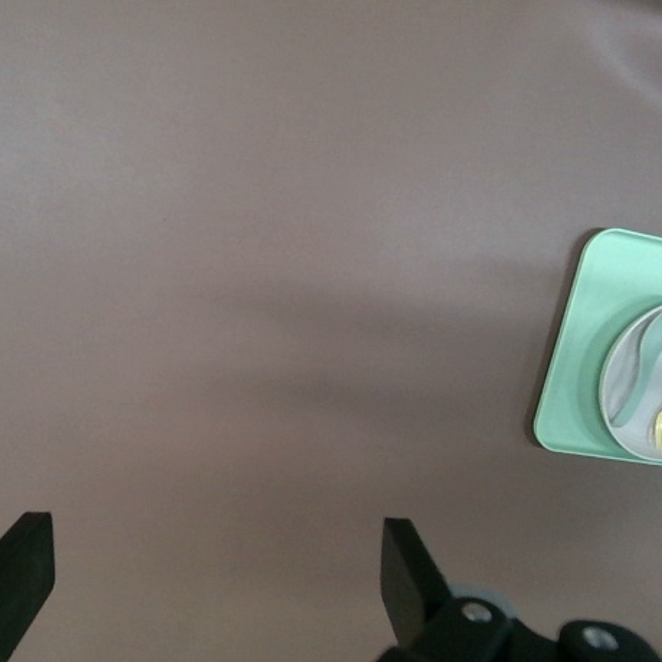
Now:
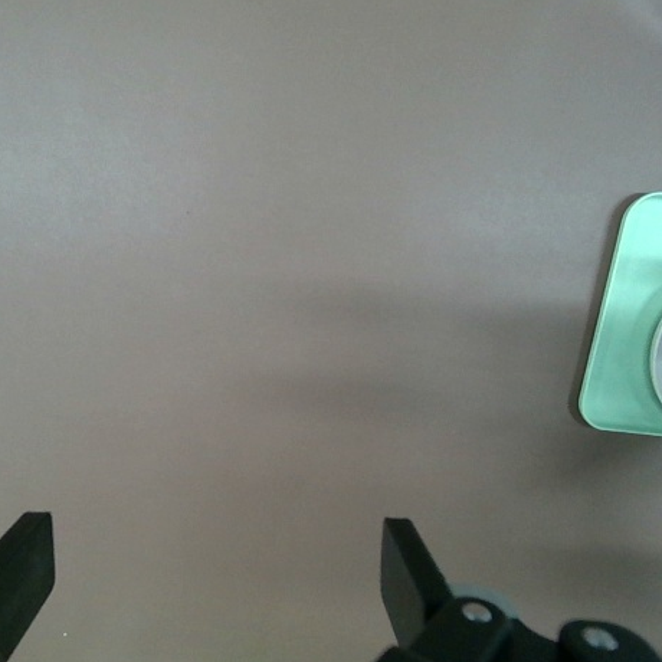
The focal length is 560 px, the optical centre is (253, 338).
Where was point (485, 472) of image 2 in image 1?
[443, 489]
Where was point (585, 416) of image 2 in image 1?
[538, 437]
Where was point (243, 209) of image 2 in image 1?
[221, 219]
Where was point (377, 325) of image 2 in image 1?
[348, 343]
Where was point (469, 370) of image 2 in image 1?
[434, 390]
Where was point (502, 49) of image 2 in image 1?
[482, 79]
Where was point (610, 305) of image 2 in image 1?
[567, 333]
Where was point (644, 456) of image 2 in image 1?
[589, 476]
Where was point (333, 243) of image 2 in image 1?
[309, 259]
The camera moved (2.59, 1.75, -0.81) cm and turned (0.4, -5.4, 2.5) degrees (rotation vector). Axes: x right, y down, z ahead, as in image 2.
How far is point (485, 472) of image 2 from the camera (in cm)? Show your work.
Match in image 1: (443, 489)
Lens distortion: small
Without the rotation = (443, 489) rotated by (-0.4, 5.4, -2.5) degrees = (511, 489)
Shift in x = 511 - 485 = 26 px
Pixels from centre = 511 - 253 = 258 px
Depth = (focal length * move right - pixels from centre * move ahead) / shift = (560 * 2.59 - 258 * (-0.81)) / 26 = (1450.4 - (-208.98)) / 26 = 1659.38 / 26 = 63.8 cm
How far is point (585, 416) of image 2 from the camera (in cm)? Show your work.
Match in image 1: (538, 437)
Lens distortion: small
Without the rotation = (538, 437) rotated by (-0.4, 5.4, -2.5) degrees = (613, 432)
Shift in x = 613 - 585 = 28 px
Pixels from centre = 613 - 253 = 360 px
Depth = (focal length * move right - pixels from centre * move ahead) / shift = (560 * 2.59 - 360 * (-0.81)) / 28 = (1450.4 - (-291.6)) / 28 = 1742 / 28 = 62.2 cm
